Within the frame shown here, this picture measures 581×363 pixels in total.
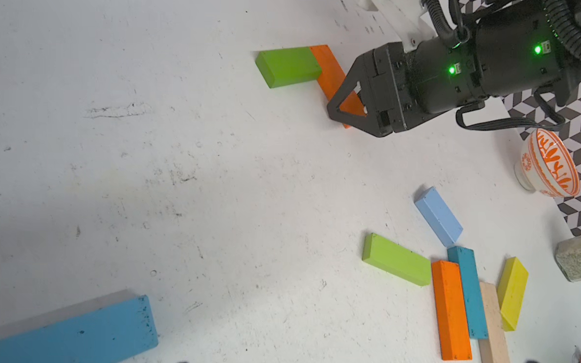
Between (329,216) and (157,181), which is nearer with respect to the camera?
(157,181)

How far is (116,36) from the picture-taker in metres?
0.277

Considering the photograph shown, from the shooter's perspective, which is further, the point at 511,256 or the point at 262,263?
the point at 511,256

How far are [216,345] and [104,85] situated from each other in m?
0.187

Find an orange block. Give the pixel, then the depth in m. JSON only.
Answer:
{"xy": [327, 70], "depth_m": 0.354}

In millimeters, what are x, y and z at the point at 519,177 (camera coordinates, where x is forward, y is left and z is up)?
(487, -375, 7)

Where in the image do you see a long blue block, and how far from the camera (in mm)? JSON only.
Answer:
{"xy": [31, 361], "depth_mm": 178}

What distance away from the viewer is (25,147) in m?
0.223

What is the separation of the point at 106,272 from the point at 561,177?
1.988 ft

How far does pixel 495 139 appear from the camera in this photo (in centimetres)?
50.6

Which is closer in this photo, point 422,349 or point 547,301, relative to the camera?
point 422,349

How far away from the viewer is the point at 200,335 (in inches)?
8.67

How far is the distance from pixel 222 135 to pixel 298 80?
0.104 metres

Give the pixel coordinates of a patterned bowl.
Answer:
(547, 163)

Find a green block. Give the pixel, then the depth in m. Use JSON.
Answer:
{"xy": [285, 67], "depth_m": 0.328}

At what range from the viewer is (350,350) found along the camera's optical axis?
258 millimetres

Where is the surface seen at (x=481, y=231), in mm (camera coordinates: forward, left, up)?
(393, -248, -60)

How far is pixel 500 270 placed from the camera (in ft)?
1.253

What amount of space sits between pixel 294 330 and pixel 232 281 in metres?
0.057

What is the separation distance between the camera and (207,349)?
0.717 feet

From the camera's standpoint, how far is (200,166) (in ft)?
0.868
